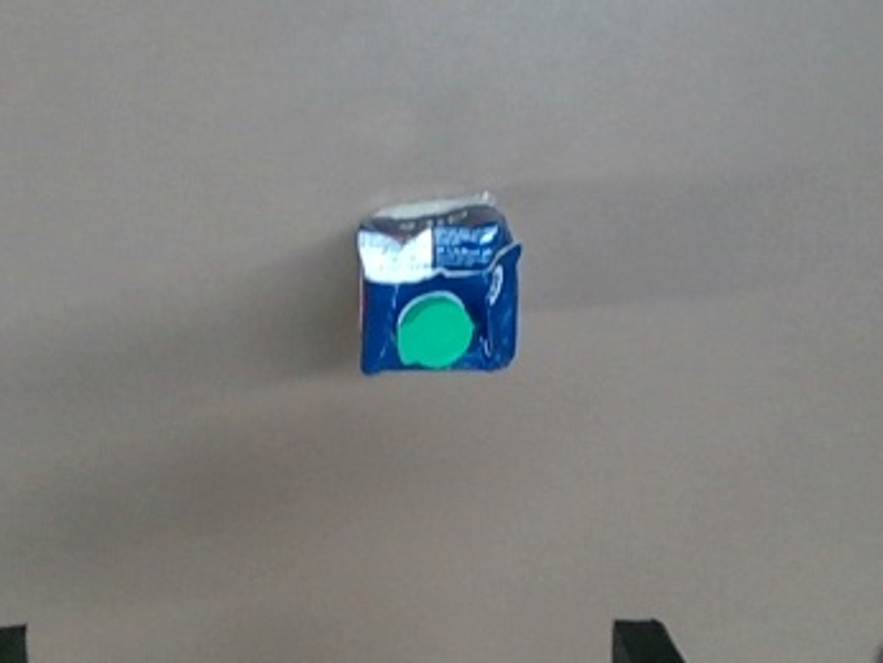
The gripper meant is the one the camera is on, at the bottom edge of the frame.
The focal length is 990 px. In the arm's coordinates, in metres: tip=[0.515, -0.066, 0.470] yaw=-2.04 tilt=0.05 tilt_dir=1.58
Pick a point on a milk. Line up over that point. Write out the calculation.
Milk: pixel (437, 304)
Where the gripper would land: (386, 326)
Error right in the image ≈ 0.023 m
Error up in the image ≈ 0.010 m
Image right, in the arm's axes = (cos(yaw), sin(yaw)) = (cos(-2.04), sin(-2.04)) = (-0.452, -0.892)
Image up, in the arm's axes = (-sin(yaw), cos(yaw)) = (0.892, -0.452)
Move = error right × image right + error up × image up = 0.023 × (-0.452, -0.892) + 0.010 × (0.892, -0.452) = (-0.001, -0.025) m
Target = tip + move = (0.515, -0.066) + (-0.001, -0.025) = (0.514, -0.091) m
Length of the move = √((-0.001)² + (-0.025)²) = 0.025 m
Lined up before moving (within 0.02 m)? 0.025 ≥ 0.02, so no
